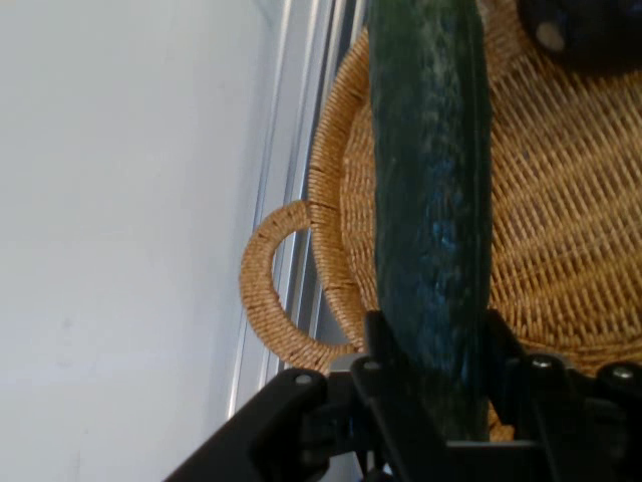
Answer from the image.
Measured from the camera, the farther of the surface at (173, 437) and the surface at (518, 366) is the surface at (173, 437).
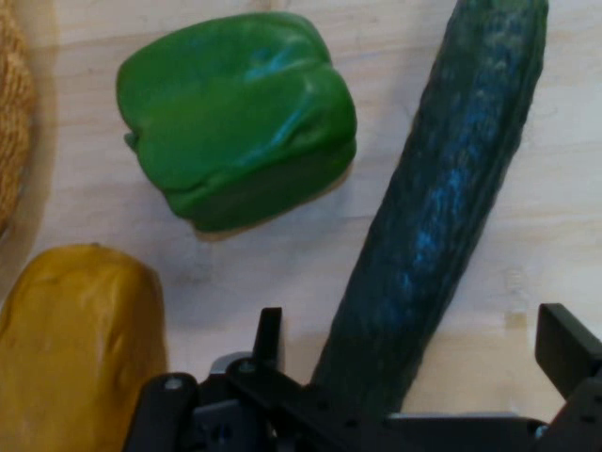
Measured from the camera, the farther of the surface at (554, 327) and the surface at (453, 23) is the surface at (453, 23).
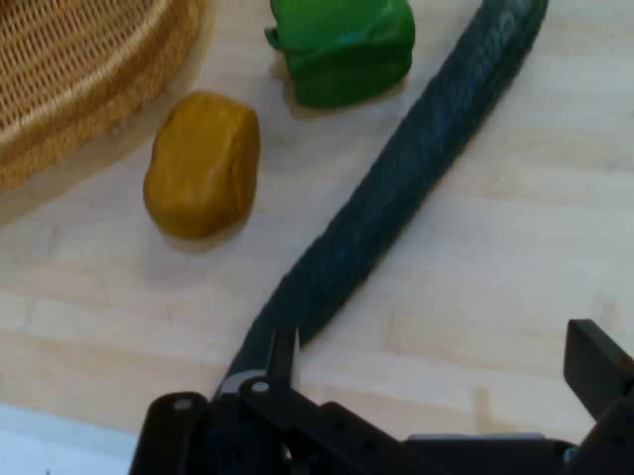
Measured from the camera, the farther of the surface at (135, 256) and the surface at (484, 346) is the surface at (135, 256).
